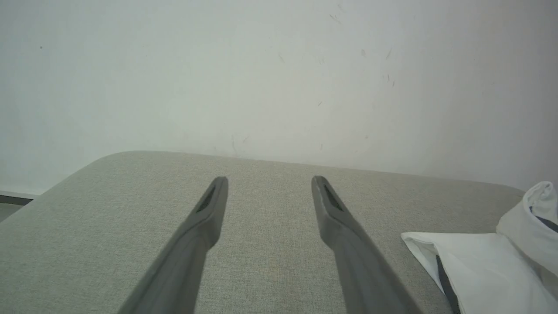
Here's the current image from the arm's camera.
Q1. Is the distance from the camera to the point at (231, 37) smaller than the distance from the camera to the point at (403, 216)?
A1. no

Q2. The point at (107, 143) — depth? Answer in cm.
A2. Close to 66.1 centimeters.

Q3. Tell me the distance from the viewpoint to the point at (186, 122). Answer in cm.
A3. The depth is 61.9 centimeters.

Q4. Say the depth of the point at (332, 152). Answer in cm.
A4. Close to 64.6 centimeters.

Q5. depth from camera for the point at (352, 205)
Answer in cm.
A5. Its depth is about 34.0 centimeters.

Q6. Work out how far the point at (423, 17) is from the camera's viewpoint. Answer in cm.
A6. Close to 47.5 centimeters.

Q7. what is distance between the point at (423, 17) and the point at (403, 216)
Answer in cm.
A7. I'd say 45.8 centimeters.

